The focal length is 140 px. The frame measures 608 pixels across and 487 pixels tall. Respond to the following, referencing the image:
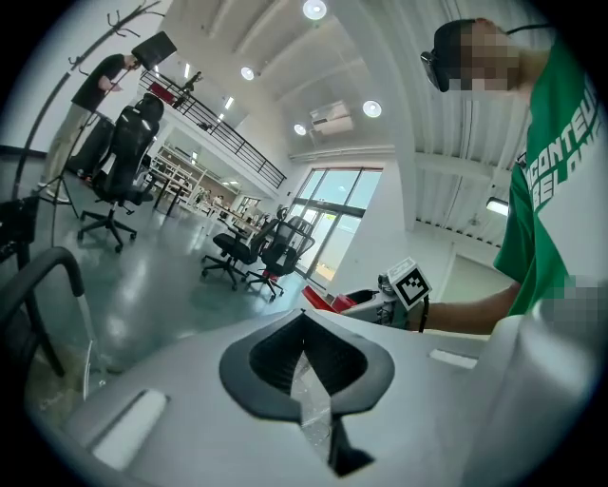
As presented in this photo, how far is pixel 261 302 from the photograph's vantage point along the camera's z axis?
159.1 centimetres

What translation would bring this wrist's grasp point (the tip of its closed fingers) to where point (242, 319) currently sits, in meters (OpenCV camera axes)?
(-0.537, 0.651, 0.999)

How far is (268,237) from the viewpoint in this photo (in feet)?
6.221

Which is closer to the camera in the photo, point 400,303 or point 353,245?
point 400,303

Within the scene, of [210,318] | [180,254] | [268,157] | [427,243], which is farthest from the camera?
[268,157]

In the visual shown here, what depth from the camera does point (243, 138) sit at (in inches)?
193.55

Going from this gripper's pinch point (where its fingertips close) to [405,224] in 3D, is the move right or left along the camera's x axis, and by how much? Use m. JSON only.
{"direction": "right", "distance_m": 2.248}

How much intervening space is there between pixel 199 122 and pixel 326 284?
7.104m

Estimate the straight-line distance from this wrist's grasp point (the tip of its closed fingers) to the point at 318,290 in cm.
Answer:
397.2

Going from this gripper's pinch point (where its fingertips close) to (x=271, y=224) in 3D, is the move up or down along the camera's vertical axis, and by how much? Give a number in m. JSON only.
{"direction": "up", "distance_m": 0.232}

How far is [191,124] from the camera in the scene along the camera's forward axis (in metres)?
3.254

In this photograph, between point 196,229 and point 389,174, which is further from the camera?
point 389,174

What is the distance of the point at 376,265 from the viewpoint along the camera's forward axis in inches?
122.09

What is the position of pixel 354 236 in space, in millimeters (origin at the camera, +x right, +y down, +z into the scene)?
(1377, -69, 3697)

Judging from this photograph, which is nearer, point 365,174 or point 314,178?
point 365,174

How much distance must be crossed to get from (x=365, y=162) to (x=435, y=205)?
309.7 cm

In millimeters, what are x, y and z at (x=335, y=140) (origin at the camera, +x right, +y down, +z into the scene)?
(1327, -4012, 5093)

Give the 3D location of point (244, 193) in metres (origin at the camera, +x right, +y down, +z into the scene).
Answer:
(-2.917, -2.264, 6.696)

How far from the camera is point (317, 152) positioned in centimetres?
544.8

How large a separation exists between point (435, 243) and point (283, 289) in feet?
10.890

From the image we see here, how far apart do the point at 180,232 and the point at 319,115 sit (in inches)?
202.19

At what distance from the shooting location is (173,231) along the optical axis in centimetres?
188.1

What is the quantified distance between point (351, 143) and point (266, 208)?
4.692 meters

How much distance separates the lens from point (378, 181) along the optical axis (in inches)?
150.70

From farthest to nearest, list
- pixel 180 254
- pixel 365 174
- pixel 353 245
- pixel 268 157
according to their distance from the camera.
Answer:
pixel 268 157 > pixel 365 174 > pixel 353 245 > pixel 180 254

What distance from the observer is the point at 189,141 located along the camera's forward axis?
12.640 ft

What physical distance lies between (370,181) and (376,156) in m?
0.879
